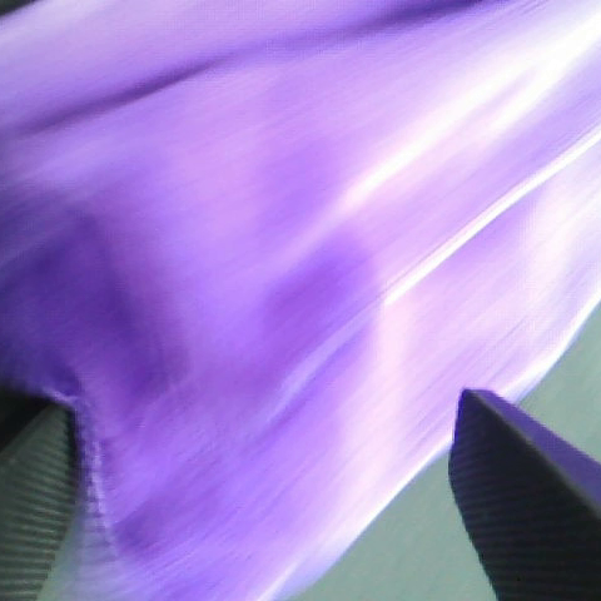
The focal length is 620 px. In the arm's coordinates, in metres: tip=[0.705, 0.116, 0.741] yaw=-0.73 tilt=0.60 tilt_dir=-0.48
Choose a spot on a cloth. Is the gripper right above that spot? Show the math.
Cloth: pixel (278, 274)
Going straight down, the gripper lands at: (233, 414)
Gap right in the picture ≈ 0.012 m
Gap up in the picture ≈ 0.029 m
Picture right, in the arm's axes = (cos(yaw), sin(yaw)) = (cos(-0.73), sin(-0.73)) = (0.745, -0.667)
Picture up, in the arm's axes = (-sin(yaw), cos(yaw)) = (0.667, 0.745)
Move = gap right × picture right + gap up × picture up = 0.012 × (0.745, -0.667) + 0.029 × (0.667, 0.745) = (0.028, 0.014) m
Goal = tip + move = (0.705, 0.116) + (0.028, 0.014) = (0.733, 0.130) m
Distance to move = √(0.028² + 0.014²) = 0.031 m
Lined up (within 0.02 m)? 0.031 ≥ 0.02, so no
